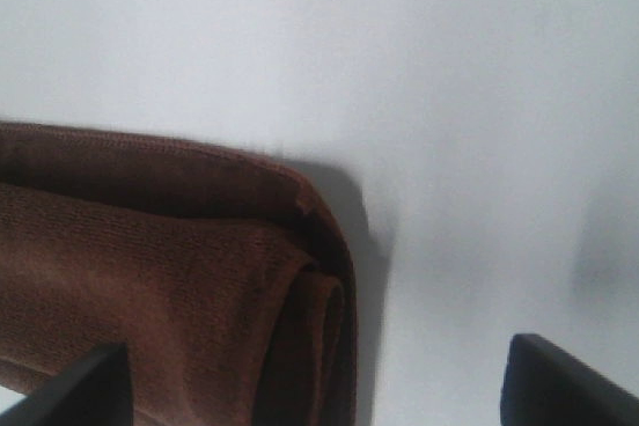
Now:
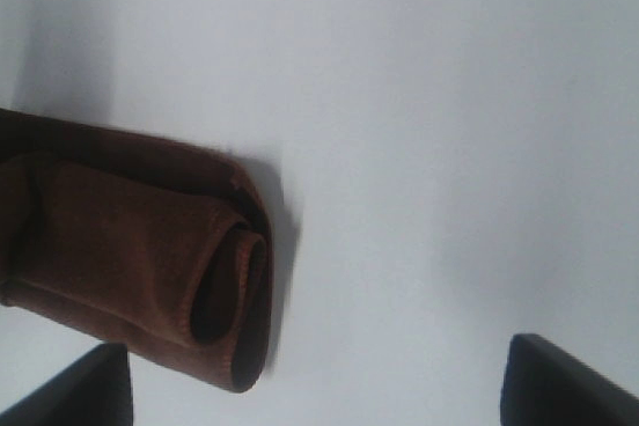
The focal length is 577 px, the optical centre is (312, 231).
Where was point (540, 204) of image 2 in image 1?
[485, 177]
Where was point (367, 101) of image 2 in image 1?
[263, 48]
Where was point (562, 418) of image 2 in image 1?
on the gripper
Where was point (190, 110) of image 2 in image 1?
[52, 71]
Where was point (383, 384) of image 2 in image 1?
hidden
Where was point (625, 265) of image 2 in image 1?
[597, 254]
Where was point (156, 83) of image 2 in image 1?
[10, 39]
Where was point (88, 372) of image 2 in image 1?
on the gripper
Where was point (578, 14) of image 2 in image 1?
out of view
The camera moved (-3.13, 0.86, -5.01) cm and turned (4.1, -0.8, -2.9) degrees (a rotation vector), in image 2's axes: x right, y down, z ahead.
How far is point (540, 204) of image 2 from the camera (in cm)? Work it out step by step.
Match in image 1: (485, 177)
Lens distortion: small
Without the rotation = (485, 177) rotated by (-4.1, 0.8, 2.9) degrees = (495, 227)
Shift in x = 495 - 540 = -45 px
Pixels from centre = 495 - 312 = 183 px
Depth = (focal length · move right - pixels from centre · move ahead) / shift = (577 · (-3.13) - 183 · (-5.01)) / (-45) = (-1806.01 - (-916.83)) / (-45) = -889.18 / (-45) = 19.8 cm
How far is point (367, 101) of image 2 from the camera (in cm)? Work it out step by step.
Match in image 1: (263, 48)
Lens distortion: small
Without the rotation = (263, 48) rotated by (-4.1, 0.8, 2.9) degrees = (280, 91)
Shift in x = 280 - 367 = -87 px
Pixels from centre = 280 - 312 = -32 px
Depth = (focal length · move right - pixels from centre · move ahead) / shift = (577 · (-3.13) - (-32) · (-5.01)) / (-87) = (-1806.01 - 160.32) / (-87) = -1966.33 / (-87) = 22.6 cm
